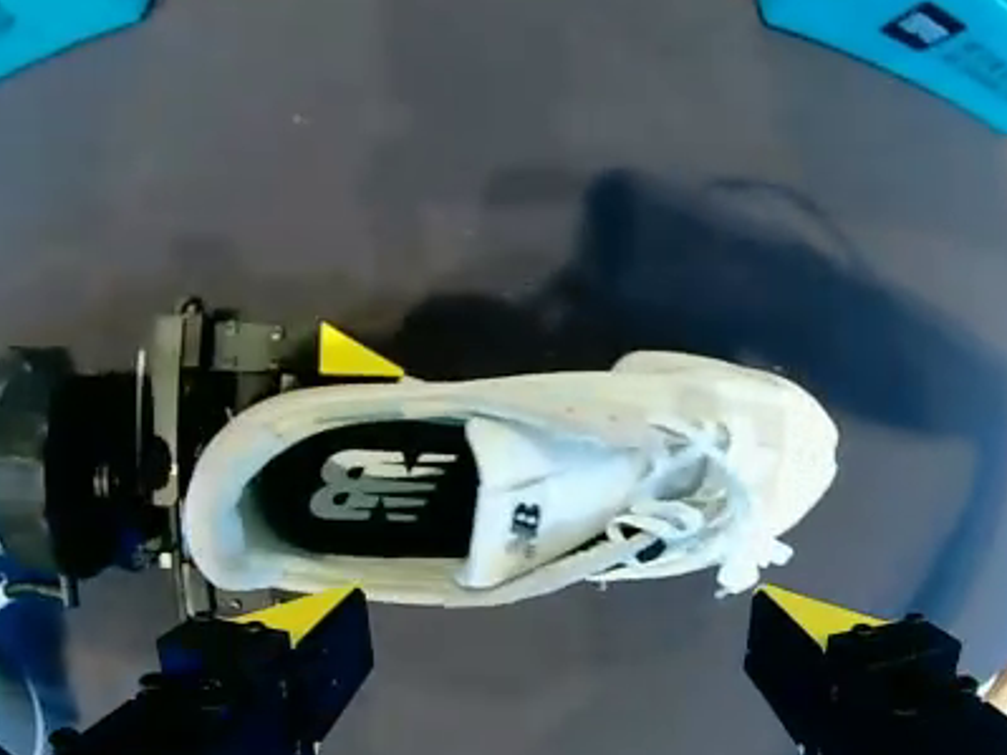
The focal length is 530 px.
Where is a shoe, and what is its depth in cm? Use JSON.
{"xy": [667, 463], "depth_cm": 18.0}
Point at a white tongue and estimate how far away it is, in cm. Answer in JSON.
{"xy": [551, 488], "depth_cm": 16.1}
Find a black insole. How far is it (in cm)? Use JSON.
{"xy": [387, 488], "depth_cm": 20.6}
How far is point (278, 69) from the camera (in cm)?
21.2
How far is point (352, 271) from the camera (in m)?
0.233
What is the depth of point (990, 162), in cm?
36.3
